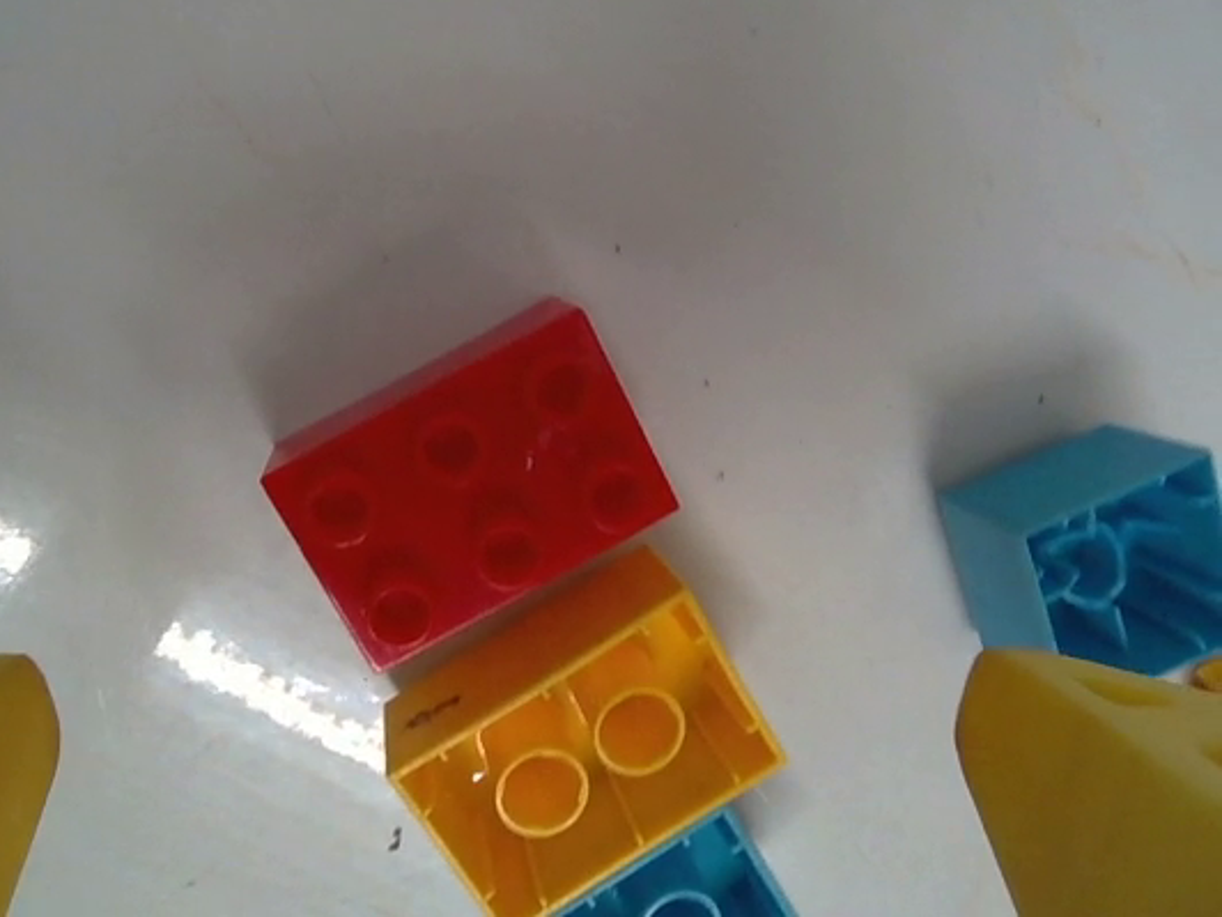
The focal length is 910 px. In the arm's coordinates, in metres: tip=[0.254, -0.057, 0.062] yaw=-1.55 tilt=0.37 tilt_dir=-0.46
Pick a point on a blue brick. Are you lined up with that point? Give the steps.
Blue brick: at (1087, 543)
Going straight down, the gripper lands at: (464, 596)
Error right in the image ≈ 0.095 m
Error up in the image ≈ 0.001 m
Image right, in the arm's axes = (cos(yaw), sin(yaw)) = (cos(-1.55), sin(-1.55)) = (0.021, -1.000)
Image up, in the arm's axes = (-sin(yaw), cos(yaw)) = (1.000, 0.021)
Move = error right × image right + error up × image up = 0.095 × (0.021, -1.000) + 0.001 × (1.000, 0.021) = (0.003, -0.095) m
Goal = tip + move = (0.254, -0.057) + (0.003, -0.095) = (0.257, -0.152) m
Length of the move = √(0.003² + (-0.095)²) = 0.095 m
Lined up (within 0.02 m)? 0.095 ≥ 0.02, so no
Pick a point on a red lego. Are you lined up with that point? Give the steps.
Red lego: at (499, 467)
Going straight down, the gripper lands at: (464, 596)
Error right in the image ≈ 0.005 m
Error up in the image ≈ 0.018 m
Image right, in the arm's axes = (cos(yaw), sin(yaw)) = (cos(-1.55), sin(-1.55)) = (0.021, -1.000)
Image up, in the arm's axes = (-sin(yaw), cos(yaw)) = (1.000, 0.021)
Move = error right × image right + error up × image up = 0.005 × (0.021, -1.000) + 0.018 × (1.000, 0.021) = (0.018, -0.005) m
Goal = tip + move = (0.254, -0.057) + (0.018, -0.005) = (0.272, -0.062) m
Length of the move = √(0.018² + (-0.005)²) = 0.019 m
Lined up (within 0.02 m)? 0.019 < 0.02, so yes
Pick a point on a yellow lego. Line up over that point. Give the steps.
Yellow lego: at (596, 727)
Going straight down, the gripper lands at: (464, 596)
Error right in the image ≈ 0.018 m
Error up in the image ≈ -0.018 m
Image right, in the arm's axes = (cos(yaw), sin(yaw)) = (cos(-1.55), sin(-1.55)) = (0.021, -1.000)
Image up, in the arm's axes = (-sin(yaw), cos(yaw)) = (1.000, 0.021)
Move = error right × image right + error up × image up = 0.018 × (0.021, -1.000) + (-0.018) × (1.000, 0.021) = (-0.018, -0.018) m
Goal = tip + move = (0.254, -0.057) + (-0.018, -0.018) = (0.236, -0.075) m
Length of the move = √((-0.018)² + (-0.018)²) = 0.025 m
Lined up before moving (within 0.02 m)? 0.025 ≥ 0.02, so no
